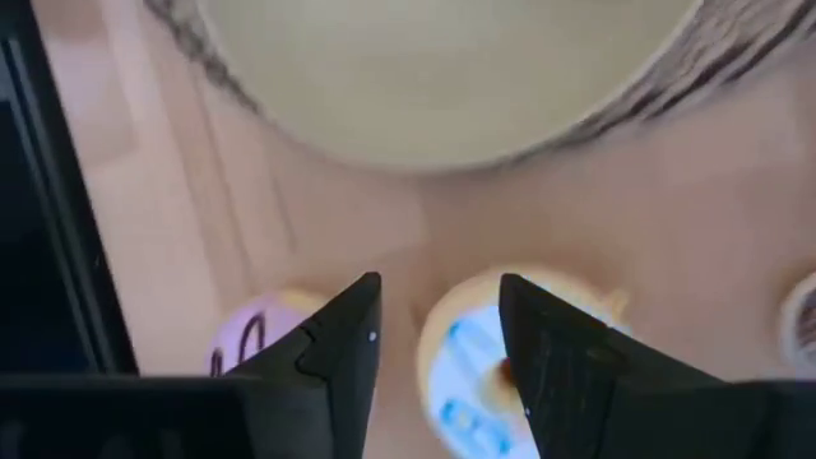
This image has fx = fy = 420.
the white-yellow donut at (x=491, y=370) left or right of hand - Right
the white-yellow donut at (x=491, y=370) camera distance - 163mm
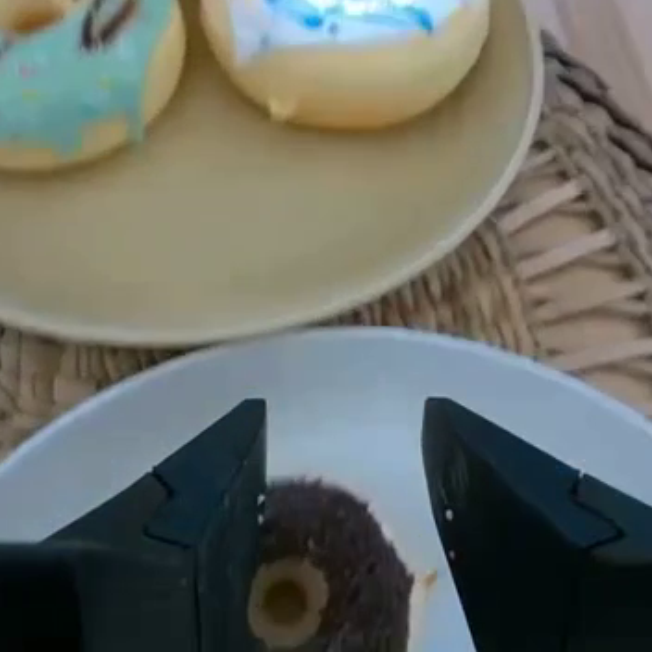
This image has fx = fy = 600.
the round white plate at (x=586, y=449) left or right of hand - Right
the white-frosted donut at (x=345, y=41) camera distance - 150mm
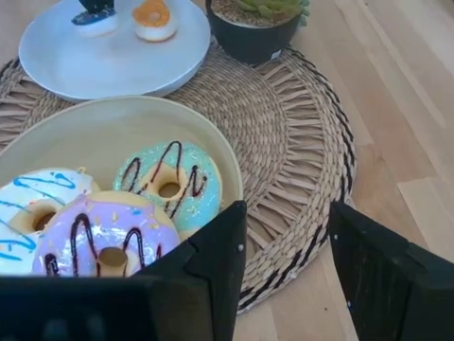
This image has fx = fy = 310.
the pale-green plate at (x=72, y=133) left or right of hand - Left
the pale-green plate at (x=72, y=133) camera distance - 273mm
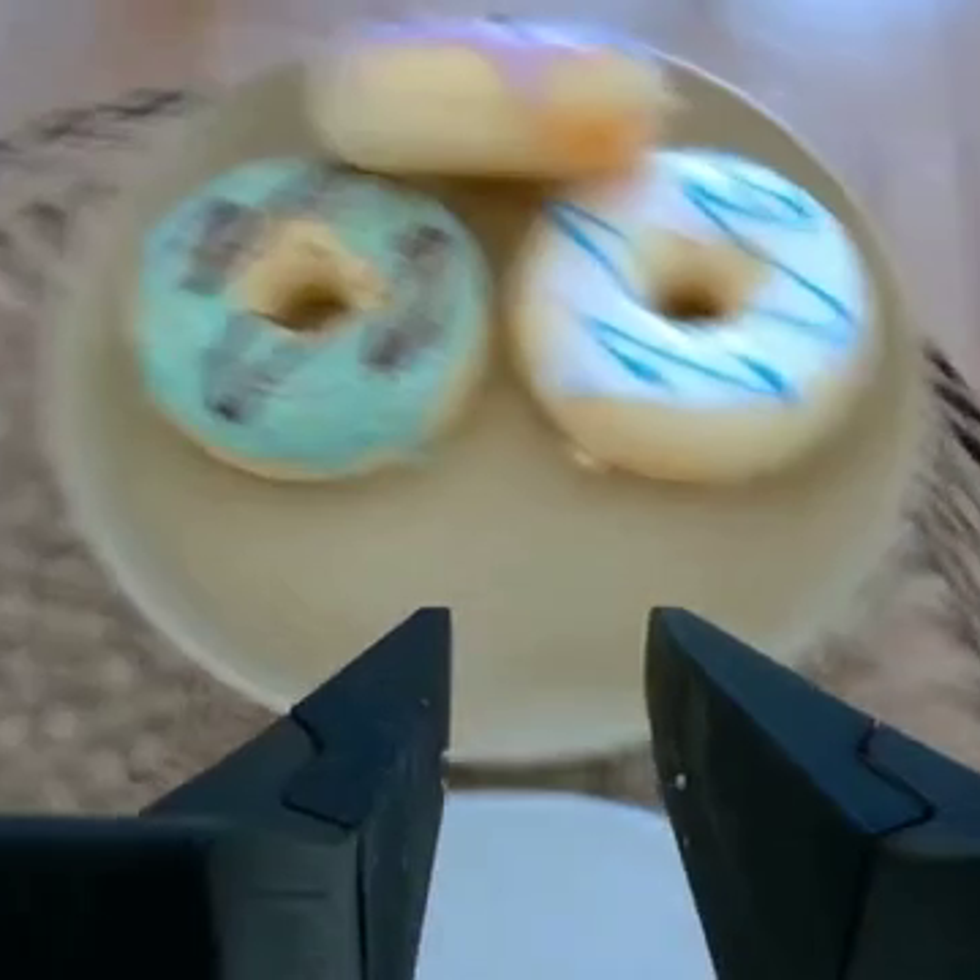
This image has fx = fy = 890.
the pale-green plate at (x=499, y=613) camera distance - 197mm
